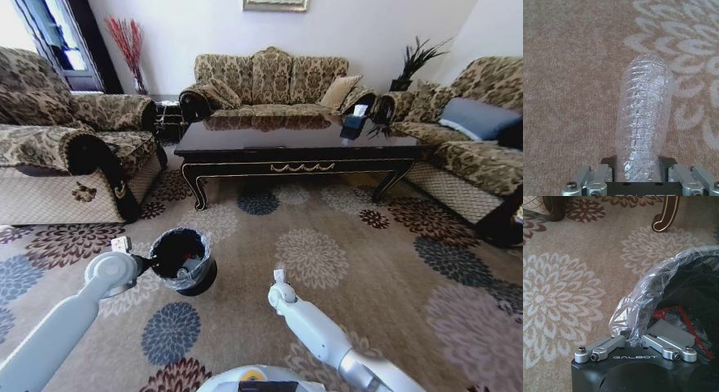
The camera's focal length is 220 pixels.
[request] Depth of the spot at x=588, y=9 from the viewer?
(A) 4.0 cm (B) 17.9 cm (C) 37.8 cm (D) 8.4 cm
[reply] C
[request] Could you work out the distance between the spot at x=569, y=82 and the spot at x=619, y=20?
(A) 15.4 cm (B) 32.5 cm
[reply] A
[request] How much distance separates the camera from the spot at x=600, y=124?
(A) 19.0 cm (B) 53.7 cm (C) 26.9 cm (D) 38.0 cm
[reply] C
[request] Please determine whether the spot at x=569, y=82 is closer to the camera than the spot at x=535, y=143.
(A) No (B) Yes
[reply] A
[request] Straight-line distance, the spot at x=600, y=124 to the spot at x=535, y=143?
(A) 3.8 cm (B) 15.0 cm (C) 7.6 cm
[reply] C
[request] How far would I have to move to get from the spot at x=589, y=35 to the spot at x=588, y=9 in a straight line?
(A) 3.0 cm (B) 6.0 cm
[reply] B
[request] What's the distance from my viewpoint to the spot at x=589, y=35?
(A) 21.2 cm (B) 34.7 cm (C) 56.6 cm
[reply] B
